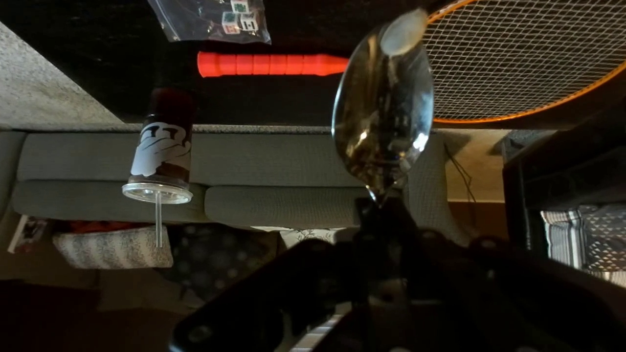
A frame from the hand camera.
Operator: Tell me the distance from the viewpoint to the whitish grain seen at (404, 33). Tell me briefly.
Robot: 13.7 cm, roughly.
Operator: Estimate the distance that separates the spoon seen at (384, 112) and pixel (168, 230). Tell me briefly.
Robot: It comes to 191.6 cm.
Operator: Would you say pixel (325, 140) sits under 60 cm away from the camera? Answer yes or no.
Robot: no
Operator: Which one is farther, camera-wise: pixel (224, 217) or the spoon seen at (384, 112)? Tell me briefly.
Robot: Pixel (224, 217), it's more distant.
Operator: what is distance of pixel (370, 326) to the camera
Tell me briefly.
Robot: Looks like 7.8 cm.
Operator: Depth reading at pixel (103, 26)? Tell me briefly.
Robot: Estimated at 39.0 cm.
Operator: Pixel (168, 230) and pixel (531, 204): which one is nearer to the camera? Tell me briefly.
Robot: Pixel (531, 204) is nearer the lens.
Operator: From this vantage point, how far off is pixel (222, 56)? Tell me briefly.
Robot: It's about 41.3 cm away.
